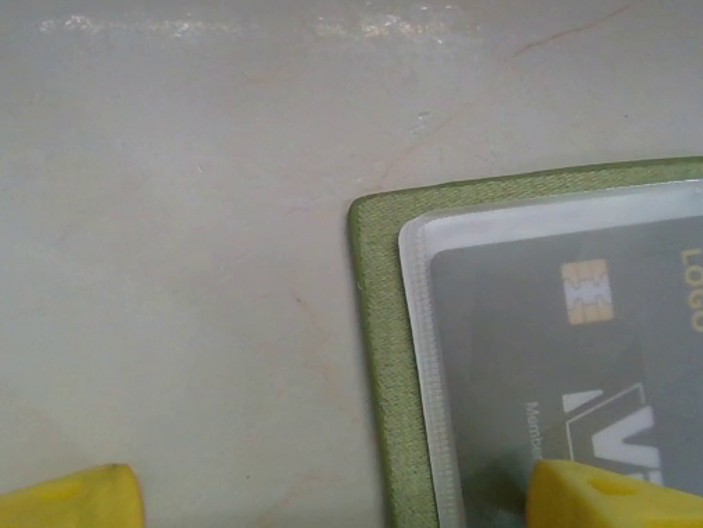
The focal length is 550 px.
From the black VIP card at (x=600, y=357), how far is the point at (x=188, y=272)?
77 mm
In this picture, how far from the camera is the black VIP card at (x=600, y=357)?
104 mm
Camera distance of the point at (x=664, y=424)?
104 mm
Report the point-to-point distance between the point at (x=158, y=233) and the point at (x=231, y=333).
22 mm
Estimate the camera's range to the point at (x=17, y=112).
91 mm
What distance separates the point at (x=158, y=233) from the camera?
94 mm
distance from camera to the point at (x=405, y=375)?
99 mm
